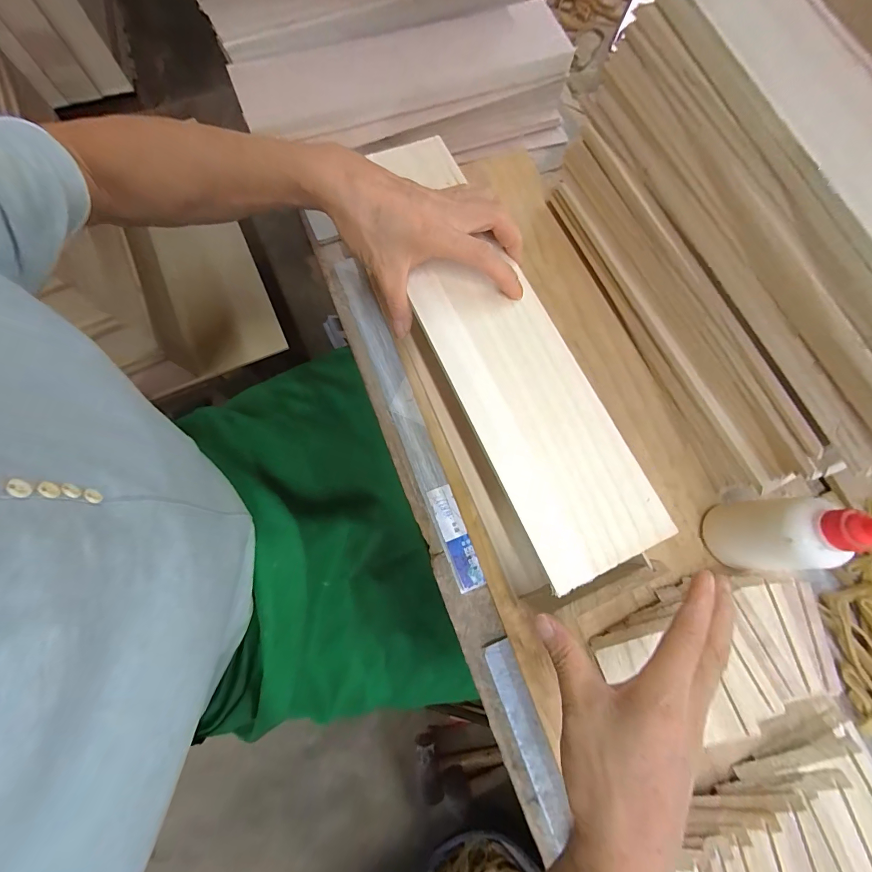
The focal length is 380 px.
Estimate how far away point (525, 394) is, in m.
0.290
